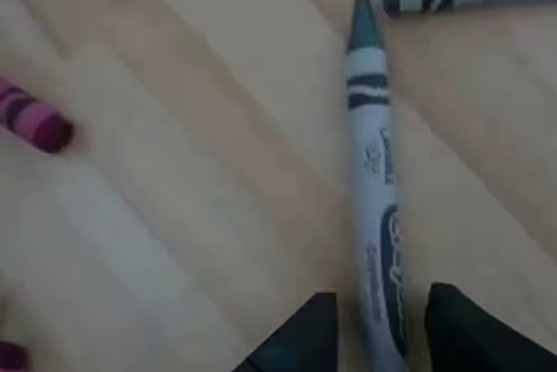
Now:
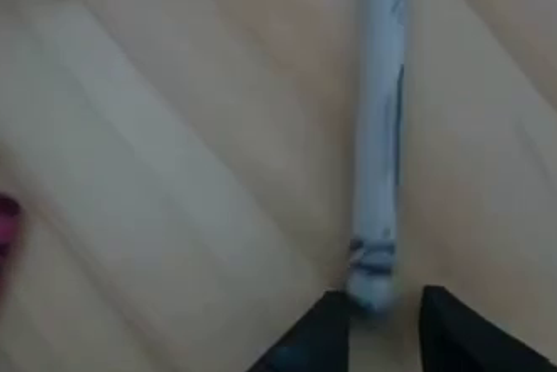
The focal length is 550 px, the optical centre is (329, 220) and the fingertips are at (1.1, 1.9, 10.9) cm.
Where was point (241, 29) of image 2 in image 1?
[237, 182]
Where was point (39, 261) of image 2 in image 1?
out of view
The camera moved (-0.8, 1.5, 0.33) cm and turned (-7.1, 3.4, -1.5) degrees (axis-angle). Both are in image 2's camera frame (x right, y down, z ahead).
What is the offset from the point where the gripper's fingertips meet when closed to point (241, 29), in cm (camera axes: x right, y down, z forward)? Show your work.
In image 1: (237, 182)
Lens distortion: small
Without the rotation = (237, 182) rotated by (7.1, -3.4, 1.5) degrees = (203, 109)
Parallax in y = 109 - 29 = 80 px
Pixels from centre = 109 - 220 = -111 px
Depth = (focal length · move down - pixels from centre · move ahead) / parallax = (550 · 1.5 - (-111) · 0.33) / 80 = (825 - (-36.63)) / 80 = 861.63 / 80 = 10.8 cm
Right of the camera = (x - centre x) · depth / focal length = (241 - 329) · 10.8 / 550 = -1.7 cm
Down from the camera = (y - centre y) · depth / focal length = (29 - 220) · 10.8 / 550 = -3.8 cm
From the fingertips = (right, down, depth) - fingertips = (-1.7, -3.8, 10.8) - (1.1, 1.9, 10.9) = (-2.8, -5.7, -0.1) cm
Between the fingers? no
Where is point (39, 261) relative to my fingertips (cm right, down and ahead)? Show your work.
In image 1: out of view, so can't triangulate
Depth by eye ≈ 10.8 cm
Right of the camera = (x - centre x) · depth / focal length = (39 - 329) · 10.8 / 550 = -5.7 cm
Down from the camera = (y - centre y) · depth / focal length = (261 - 220) · 10.8 / 550 = 0.8 cm
From the fingertips = (right, down, depth) - fingertips = (-5.7, 0.8, 10.8) - (1.1, 1.9, 10.9) = (-6.8, -1.1, -0.1) cm
Between the fingers? no
